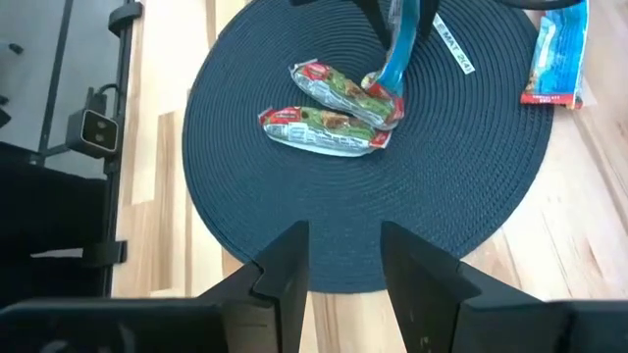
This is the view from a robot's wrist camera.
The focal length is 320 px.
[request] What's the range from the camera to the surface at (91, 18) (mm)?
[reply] 1948 mm
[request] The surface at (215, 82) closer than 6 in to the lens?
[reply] No
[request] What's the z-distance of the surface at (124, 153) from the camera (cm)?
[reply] 39.8 cm
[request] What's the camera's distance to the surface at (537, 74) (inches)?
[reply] 10.5 in
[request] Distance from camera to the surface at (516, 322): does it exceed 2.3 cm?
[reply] Yes
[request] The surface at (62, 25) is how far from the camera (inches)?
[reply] 79.4 in
